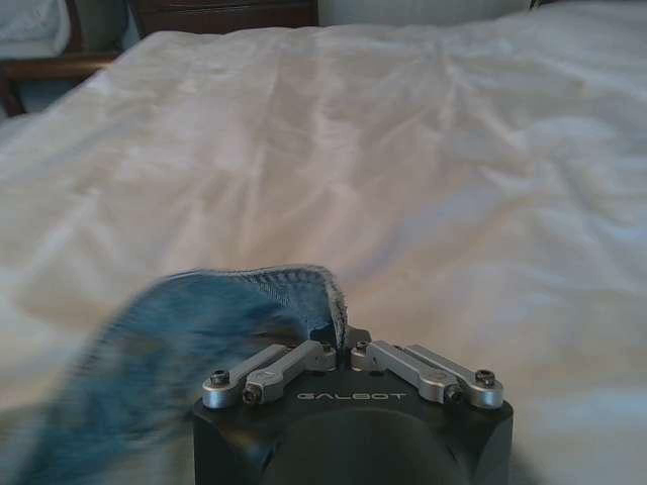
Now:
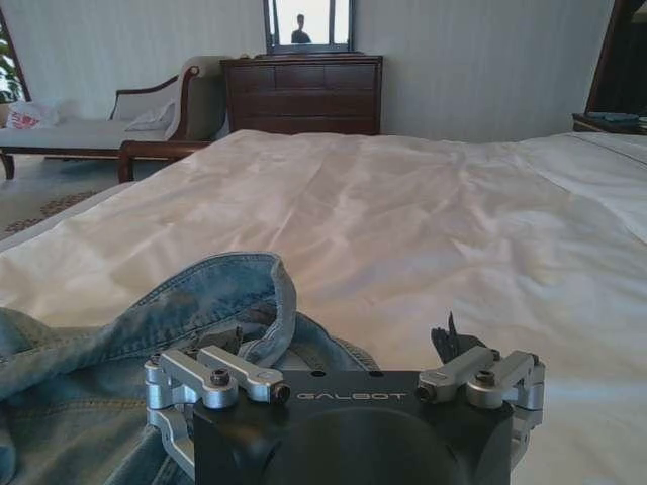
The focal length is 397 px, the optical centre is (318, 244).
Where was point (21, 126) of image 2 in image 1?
out of view
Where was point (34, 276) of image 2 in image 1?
out of view
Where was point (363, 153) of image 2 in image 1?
[323, 51]
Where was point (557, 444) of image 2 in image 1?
out of view
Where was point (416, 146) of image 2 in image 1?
[381, 36]
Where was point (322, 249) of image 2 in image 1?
[322, 205]
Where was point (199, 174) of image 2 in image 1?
[117, 103]
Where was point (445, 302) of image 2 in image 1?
[510, 269]
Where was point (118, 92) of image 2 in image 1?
out of view
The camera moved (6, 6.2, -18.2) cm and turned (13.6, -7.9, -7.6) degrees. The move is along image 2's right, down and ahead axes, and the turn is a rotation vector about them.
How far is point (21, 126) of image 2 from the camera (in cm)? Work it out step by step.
In image 1: out of view, so can't triangulate
Depth by eye: about 313.9 cm
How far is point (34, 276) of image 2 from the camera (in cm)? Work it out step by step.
In image 1: out of view, so can't triangulate
Depth by eye: about 57.9 cm
